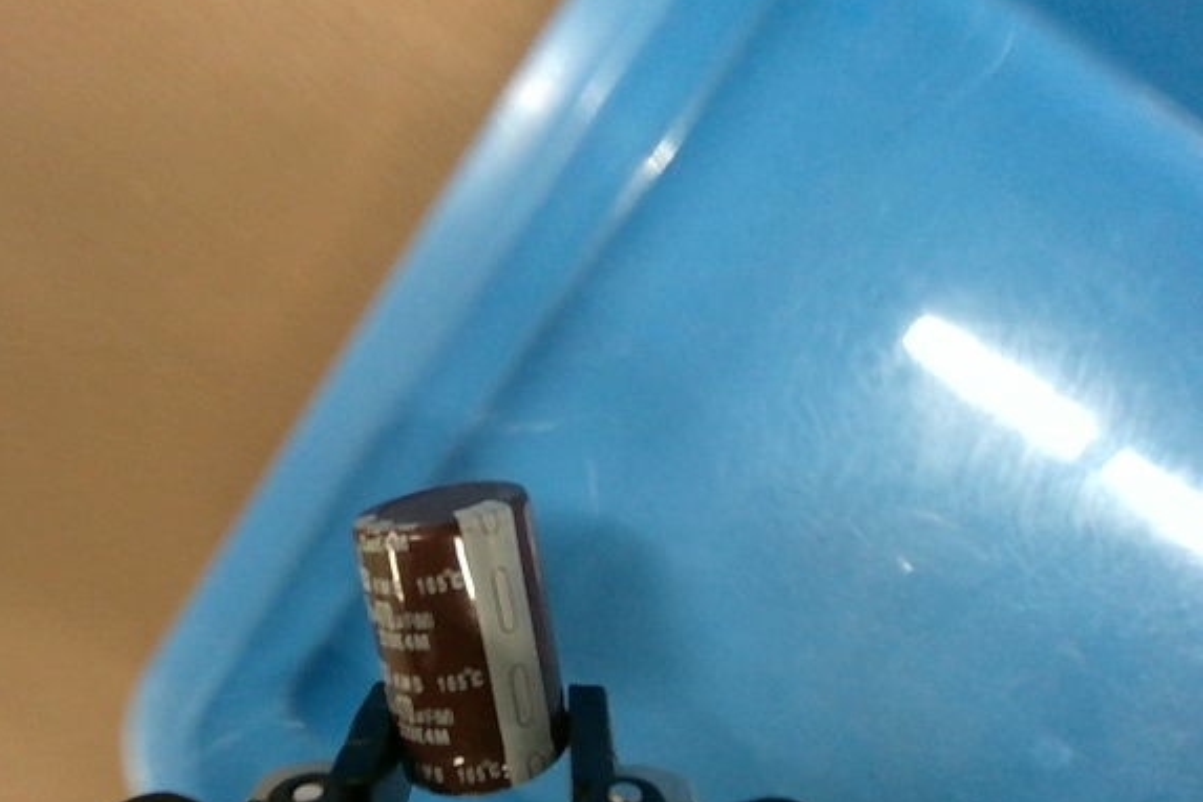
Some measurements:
will need to grip the electrolytic capacitor, how wide is it
Use cm. Just the number.
Answer:
2.6
From end to end, how long is the electrolytic capacitor? Use cm. Just the number.
Answer:
4.8
What's the depth of the electrolytic capacitor in this frame? Use cm. Just the number.
Answer:
12.1
